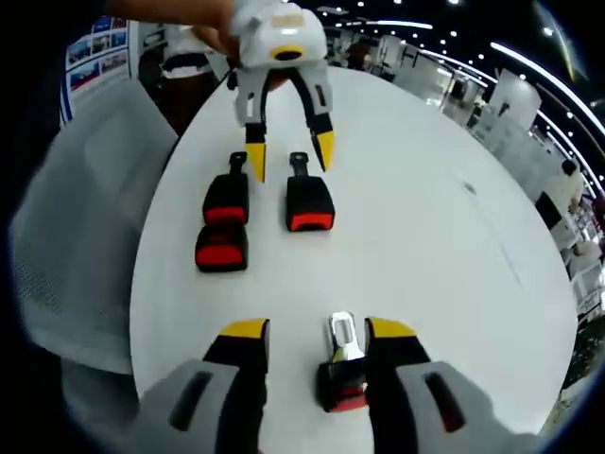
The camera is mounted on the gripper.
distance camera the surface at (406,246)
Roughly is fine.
22 cm
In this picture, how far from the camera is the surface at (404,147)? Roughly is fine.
39 cm
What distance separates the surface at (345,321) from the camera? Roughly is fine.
16 cm
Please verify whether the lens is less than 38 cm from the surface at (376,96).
No
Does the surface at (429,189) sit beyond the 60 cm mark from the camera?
No
